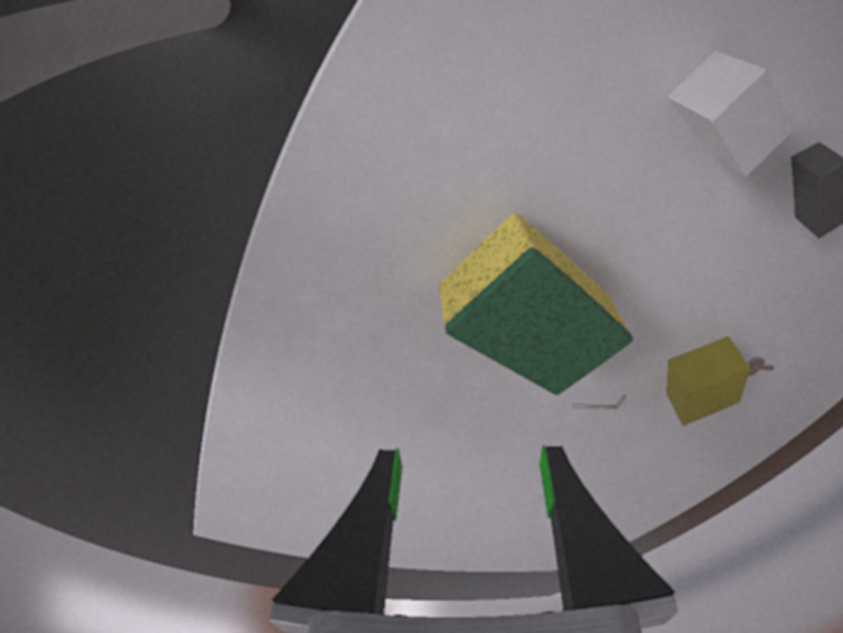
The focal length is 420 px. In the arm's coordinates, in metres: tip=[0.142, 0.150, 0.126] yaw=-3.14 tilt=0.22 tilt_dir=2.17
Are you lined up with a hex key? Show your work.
Hex key: at (602, 407)
Spot straight below the gripper: (440, 269)
Offset right in the image ≈ 0.129 m
Offset up in the image ≈ -0.150 m
Image right, in the arm's axes = (cos(yaw), sin(yaw)) = (cos(-3.14), sin(-3.14)) = (-1.000, -0.002)
Image up, in the arm's axes = (-sin(yaw), cos(yaw)) = (0.002, -1.000)
Move = offset right × image right + offset up × image up = 0.129 × (-1.000, -0.002) + (-0.150) × (0.002, -1.000) = (-0.129, 0.150) m
Target = tip + move = (0.142, 0.150) + (-0.129, 0.150) = (0.013, 0.300) m
Distance to move = √((-0.129)² + 0.150²) = 0.198 m
Lined up (within 0.02 m)? 0.198 ≥ 0.02, so no
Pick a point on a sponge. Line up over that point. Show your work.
Sponge: at (531, 309)
Spot straight below the gripper: (440, 269)
Offset right in the image ≈ 0.041 m
Offset up in the image ≈ 0.000 m
Image right, in the arm's axes = (cos(yaw), sin(yaw)) = (cos(-3.14), sin(-3.14)) = (-1.000, -0.002)
Image up, in the arm's axes = (-sin(yaw), cos(yaw)) = (0.002, -1.000)
Move = offset right × image right + offset up × image up = 0.041 × (-1.000, -0.002) + 0.000 × (0.002, -1.000) = (-0.041, 0.000) m
Target = tip + move = (0.142, 0.150) + (-0.041, 0.000) = (0.101, 0.150) m
Distance to move = √((-0.041)² + 0.000²) = 0.041 m
Lined up already (within 0.02 m)? 0.041 ≥ 0.02, so no
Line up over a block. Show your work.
Block: at (706, 380)
Spot straight below the gripper: (440, 269)
Offset right in the image ≈ 0.195 m
Offset up in the image ≈ -0.095 m
Image right, in the arm's axes = (cos(yaw), sin(yaw)) = (cos(-3.14), sin(-3.14)) = (-1.000, -0.002)
Image up, in the arm's axes = (-sin(yaw), cos(yaw)) = (0.002, -1.000)
Move = offset right × image right + offset up × image up = 0.195 × (-1.000, -0.002) + (-0.095) × (0.002, -1.000) = (-0.195, 0.095) m
Target = tip + move = (0.142, 0.150) + (-0.195, 0.095) = (-0.053, 0.245) m
Distance to move = √((-0.195)² + 0.095²) = 0.217 m
Lined up already (within 0.02 m)? 0.217 ≥ 0.02, so no
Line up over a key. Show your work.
Key: at (758, 366)
Spot straight below the gripper: (440, 269)
Offset right in the image ≈ 0.298 m
Offset up in the image ≈ -0.128 m
Image right, in the arm's axes = (cos(yaw), sin(yaw)) = (cos(-3.14), sin(-3.14)) = (-1.000, -0.002)
Image up, in the arm's axes = (-sin(yaw), cos(yaw)) = (0.002, -1.000)
Move = offset right × image right + offset up × image up = 0.298 × (-1.000, -0.002) + (-0.128) × (0.002, -1.000) = (-0.298, 0.127) m
Target = tip + move = (0.142, 0.150) + (-0.298, 0.127) = (-0.156, 0.277) m
Distance to move = √((-0.298)² + 0.127²) = 0.324 m
Lined up already (within 0.02 m)? 0.324 ≥ 0.02, so no
